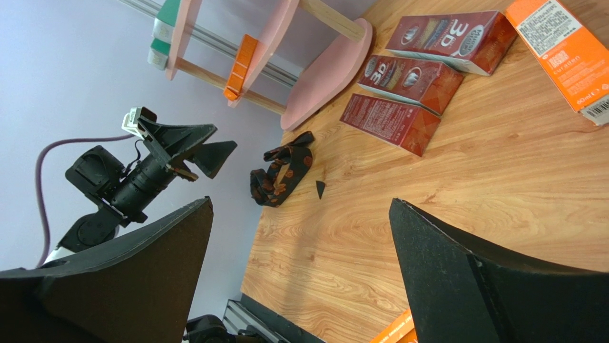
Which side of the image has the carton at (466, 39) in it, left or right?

Right

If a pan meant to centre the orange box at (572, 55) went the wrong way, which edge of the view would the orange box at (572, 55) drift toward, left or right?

Right

